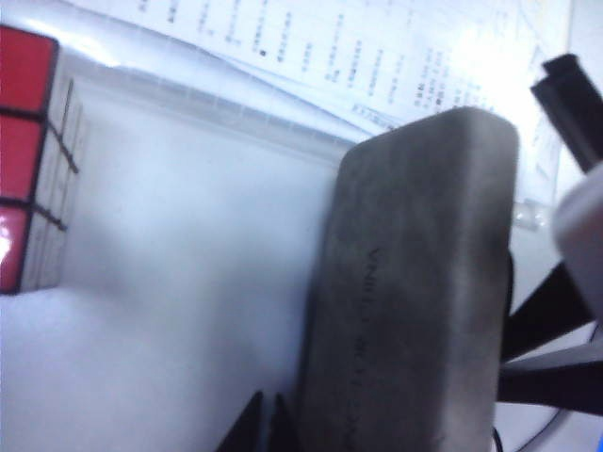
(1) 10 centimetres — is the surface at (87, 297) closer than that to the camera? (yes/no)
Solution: no
